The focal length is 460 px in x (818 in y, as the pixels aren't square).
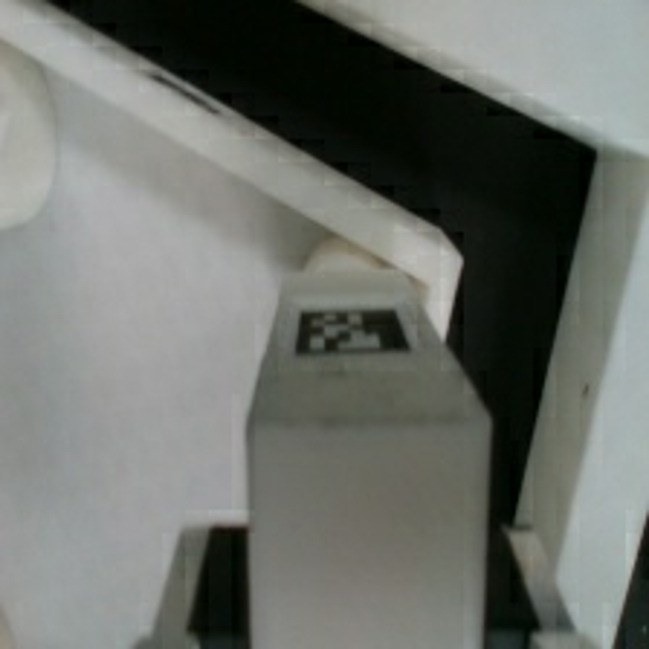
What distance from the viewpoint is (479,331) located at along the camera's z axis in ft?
0.500

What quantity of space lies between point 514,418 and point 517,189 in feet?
0.142

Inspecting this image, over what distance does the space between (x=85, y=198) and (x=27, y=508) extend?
0.237 ft

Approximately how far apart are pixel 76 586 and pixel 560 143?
19.2 cm

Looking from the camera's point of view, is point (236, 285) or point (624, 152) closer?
point (624, 152)

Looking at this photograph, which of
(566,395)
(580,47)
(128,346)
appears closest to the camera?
(580,47)

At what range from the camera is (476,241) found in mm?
149

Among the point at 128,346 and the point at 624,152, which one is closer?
the point at 624,152

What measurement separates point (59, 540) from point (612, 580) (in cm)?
18.6

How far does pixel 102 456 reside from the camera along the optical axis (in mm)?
167

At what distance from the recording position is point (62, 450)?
16.7 centimetres

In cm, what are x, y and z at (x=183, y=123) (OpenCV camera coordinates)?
(-3.9, -3.0, 12.4)

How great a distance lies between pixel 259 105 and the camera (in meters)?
0.146

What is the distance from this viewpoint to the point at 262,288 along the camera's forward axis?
0.154 metres

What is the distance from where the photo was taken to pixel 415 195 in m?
0.148

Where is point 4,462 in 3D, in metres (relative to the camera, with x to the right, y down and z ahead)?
(-0.120, 0.030, 0.169)

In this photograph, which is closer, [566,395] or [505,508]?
[566,395]

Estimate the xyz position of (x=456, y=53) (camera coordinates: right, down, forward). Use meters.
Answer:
(0.032, -0.037, 0.114)

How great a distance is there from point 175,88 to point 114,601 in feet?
0.369

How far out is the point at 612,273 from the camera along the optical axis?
126 mm

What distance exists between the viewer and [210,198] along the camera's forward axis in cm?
15.1

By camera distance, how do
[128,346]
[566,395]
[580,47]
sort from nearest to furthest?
1. [580,47]
2. [566,395]
3. [128,346]
